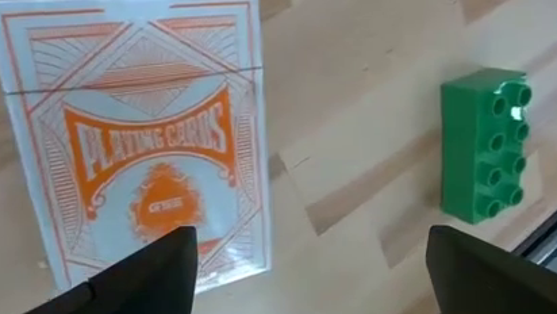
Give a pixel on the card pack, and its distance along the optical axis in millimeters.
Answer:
(137, 137), 118 millimeters

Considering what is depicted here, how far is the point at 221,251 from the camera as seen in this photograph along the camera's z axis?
14.0 centimetres

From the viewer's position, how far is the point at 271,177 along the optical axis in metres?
0.163

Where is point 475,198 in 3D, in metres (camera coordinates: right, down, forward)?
(0.089, 0.019, 0.197)

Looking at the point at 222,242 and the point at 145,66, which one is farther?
the point at 222,242

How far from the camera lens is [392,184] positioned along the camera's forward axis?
7.66 inches

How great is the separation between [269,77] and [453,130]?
9.3cm

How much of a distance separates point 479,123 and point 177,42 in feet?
0.429

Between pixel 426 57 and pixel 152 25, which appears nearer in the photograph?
pixel 152 25

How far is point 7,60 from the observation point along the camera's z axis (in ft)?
0.325

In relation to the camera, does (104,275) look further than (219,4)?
No

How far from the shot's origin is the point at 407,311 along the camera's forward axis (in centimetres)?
22.5

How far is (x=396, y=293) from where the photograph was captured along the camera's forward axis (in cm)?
21.7

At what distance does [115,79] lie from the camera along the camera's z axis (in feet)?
0.365

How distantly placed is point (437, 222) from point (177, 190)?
0.468ft

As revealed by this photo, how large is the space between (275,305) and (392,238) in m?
0.064

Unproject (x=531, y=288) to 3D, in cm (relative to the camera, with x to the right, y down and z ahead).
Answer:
(4.2, 2.2, 7.1)

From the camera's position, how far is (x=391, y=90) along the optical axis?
0.588ft

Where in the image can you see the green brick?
(487, 144)
